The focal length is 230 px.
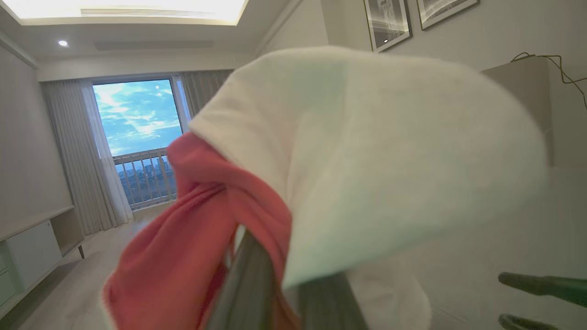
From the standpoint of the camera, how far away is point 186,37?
119.11 inches

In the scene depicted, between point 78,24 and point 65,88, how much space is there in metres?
0.879

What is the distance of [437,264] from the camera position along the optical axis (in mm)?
471

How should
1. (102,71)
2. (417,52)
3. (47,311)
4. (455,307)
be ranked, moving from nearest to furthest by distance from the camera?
(455,307)
(47,311)
(417,52)
(102,71)

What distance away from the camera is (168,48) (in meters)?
3.187

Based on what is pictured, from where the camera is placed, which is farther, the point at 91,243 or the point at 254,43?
the point at 254,43

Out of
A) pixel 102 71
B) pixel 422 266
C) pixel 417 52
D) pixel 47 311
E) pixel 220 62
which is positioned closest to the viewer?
pixel 422 266

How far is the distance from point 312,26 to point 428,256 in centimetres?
270.9

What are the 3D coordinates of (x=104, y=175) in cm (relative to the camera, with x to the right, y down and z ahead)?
(-244.2, 22.8, 288.3)

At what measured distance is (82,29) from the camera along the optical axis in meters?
2.382

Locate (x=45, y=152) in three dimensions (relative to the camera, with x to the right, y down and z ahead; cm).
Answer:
(-271.7, -6.6, 235.6)

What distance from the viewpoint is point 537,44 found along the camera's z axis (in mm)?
1284

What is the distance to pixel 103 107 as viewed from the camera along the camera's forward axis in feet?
10.000

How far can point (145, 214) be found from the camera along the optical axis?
10.247 ft

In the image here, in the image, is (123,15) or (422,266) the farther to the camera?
(123,15)

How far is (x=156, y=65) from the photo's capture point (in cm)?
313.4

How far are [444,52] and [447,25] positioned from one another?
0.192 meters

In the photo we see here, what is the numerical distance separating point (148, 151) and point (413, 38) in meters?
3.610

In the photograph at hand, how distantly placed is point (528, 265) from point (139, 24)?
357.8 centimetres

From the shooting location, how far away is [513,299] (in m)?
0.343

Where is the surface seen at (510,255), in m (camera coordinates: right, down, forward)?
(0.439, 0.195, 0.427)

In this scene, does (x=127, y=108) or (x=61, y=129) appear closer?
(x=61, y=129)

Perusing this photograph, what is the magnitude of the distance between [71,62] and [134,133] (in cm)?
110.7
